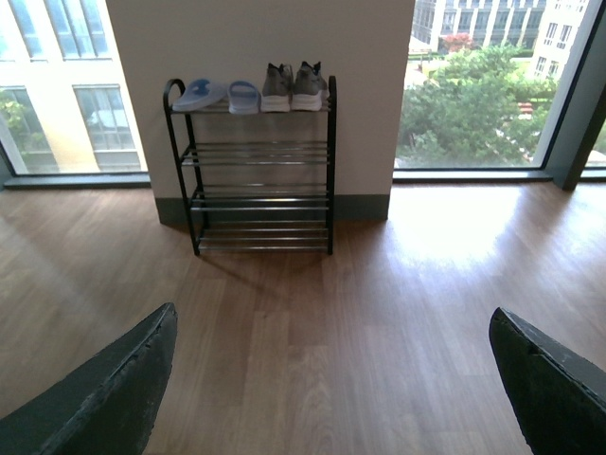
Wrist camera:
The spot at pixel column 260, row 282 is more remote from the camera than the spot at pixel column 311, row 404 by 0.34 m.
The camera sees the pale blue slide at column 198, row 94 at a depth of 1.15 m.
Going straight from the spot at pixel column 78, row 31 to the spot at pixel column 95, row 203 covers 0.72 m.
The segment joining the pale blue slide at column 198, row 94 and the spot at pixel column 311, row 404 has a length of 0.93 m.
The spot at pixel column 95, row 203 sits 1.67 m from the camera.
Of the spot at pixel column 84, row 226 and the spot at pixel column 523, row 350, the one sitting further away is the spot at pixel column 84, row 226.
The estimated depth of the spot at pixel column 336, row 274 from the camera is 1.24 m.
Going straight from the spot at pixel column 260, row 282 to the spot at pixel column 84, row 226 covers 0.82 m.
